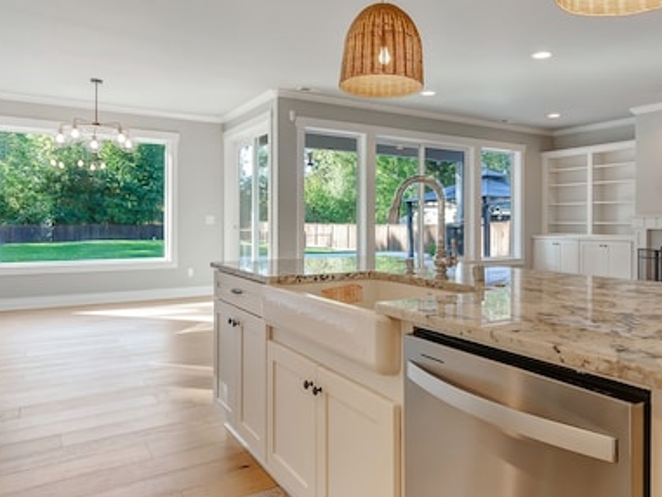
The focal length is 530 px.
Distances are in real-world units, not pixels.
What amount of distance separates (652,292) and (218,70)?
503 centimetres

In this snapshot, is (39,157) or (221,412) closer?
(221,412)

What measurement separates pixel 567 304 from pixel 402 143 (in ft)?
20.4

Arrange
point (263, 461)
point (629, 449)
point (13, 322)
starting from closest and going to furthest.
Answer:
point (629, 449) < point (263, 461) < point (13, 322)

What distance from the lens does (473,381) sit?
1.06 m

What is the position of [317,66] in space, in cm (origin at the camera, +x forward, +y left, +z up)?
(539, 12, 180)

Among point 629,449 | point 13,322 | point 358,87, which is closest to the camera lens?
point 629,449

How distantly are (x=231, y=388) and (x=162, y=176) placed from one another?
590 cm

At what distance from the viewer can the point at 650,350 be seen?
828 mm

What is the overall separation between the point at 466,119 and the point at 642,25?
3.69 m

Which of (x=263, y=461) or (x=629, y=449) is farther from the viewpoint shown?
(x=263, y=461)

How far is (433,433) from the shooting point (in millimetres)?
1225

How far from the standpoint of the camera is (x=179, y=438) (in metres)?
2.84

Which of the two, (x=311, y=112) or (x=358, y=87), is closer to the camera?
(x=358, y=87)

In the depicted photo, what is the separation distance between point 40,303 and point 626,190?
8309 mm

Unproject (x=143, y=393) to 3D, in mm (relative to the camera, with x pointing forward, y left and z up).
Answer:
(3601, 1222, -962)

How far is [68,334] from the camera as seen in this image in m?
5.45

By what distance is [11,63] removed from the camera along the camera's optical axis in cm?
555

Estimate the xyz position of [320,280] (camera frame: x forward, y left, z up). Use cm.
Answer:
(231, 4, -14)

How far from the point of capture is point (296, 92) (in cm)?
641

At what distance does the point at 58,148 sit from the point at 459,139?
5448mm

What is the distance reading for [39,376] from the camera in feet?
13.2

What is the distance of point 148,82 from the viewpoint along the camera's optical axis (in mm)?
6174
